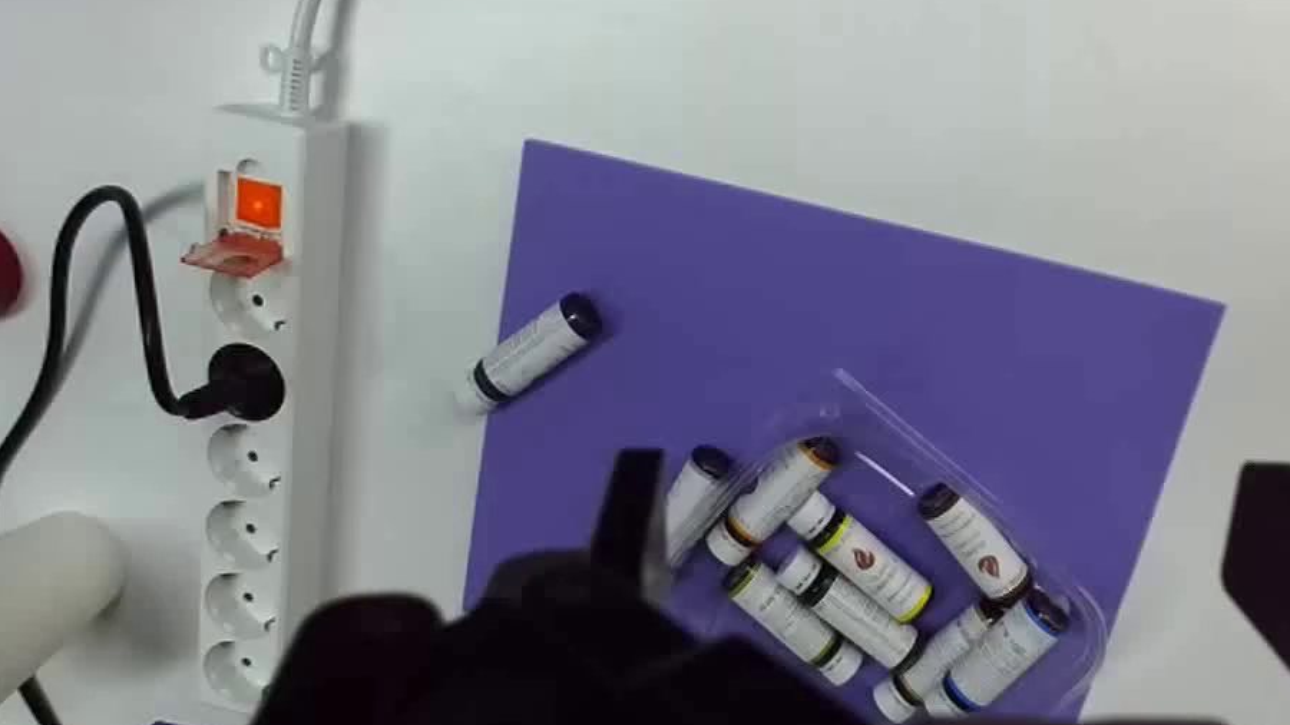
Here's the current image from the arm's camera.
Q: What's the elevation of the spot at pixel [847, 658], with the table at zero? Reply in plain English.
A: Its height is 24mm.
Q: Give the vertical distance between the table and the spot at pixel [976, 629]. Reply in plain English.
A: It's 29mm up.
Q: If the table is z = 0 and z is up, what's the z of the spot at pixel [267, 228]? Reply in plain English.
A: Its height is 33mm.
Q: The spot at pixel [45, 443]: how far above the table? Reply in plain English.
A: It's 0mm up.
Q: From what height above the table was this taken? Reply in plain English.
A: The camera is at 479mm.
